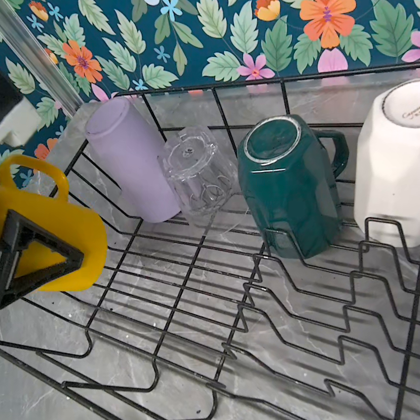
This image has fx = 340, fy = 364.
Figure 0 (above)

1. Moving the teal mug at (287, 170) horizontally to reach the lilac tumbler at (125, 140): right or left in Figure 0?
left
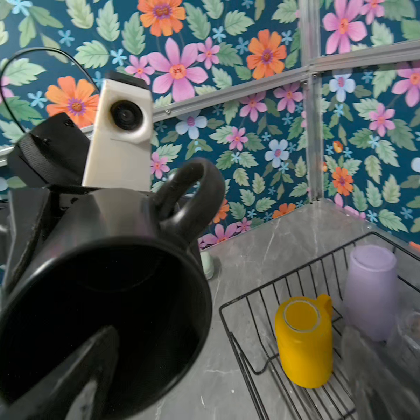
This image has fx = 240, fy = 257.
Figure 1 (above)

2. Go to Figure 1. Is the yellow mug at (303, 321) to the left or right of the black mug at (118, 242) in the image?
right
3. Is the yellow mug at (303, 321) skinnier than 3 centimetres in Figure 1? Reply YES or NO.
NO
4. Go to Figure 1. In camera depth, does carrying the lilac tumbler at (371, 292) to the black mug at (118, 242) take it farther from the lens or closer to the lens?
closer
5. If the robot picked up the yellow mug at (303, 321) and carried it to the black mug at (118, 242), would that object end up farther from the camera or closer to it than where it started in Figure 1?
closer
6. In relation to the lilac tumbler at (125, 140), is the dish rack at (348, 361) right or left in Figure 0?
right
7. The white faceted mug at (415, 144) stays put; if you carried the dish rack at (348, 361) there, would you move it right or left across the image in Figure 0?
right
